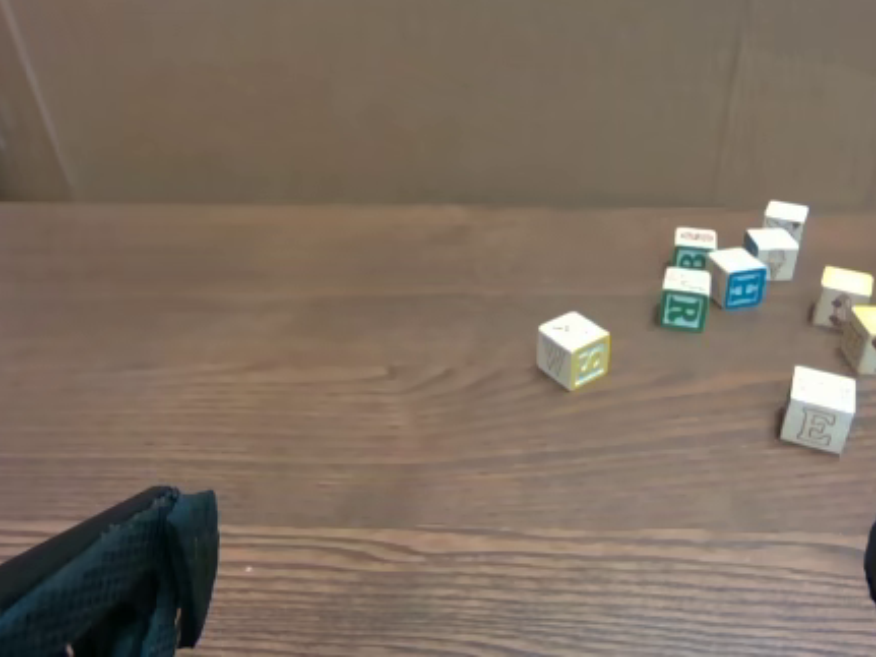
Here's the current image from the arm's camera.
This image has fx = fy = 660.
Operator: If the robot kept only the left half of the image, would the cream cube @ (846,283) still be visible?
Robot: No
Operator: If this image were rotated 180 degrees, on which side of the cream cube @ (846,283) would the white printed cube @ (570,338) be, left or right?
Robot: Right
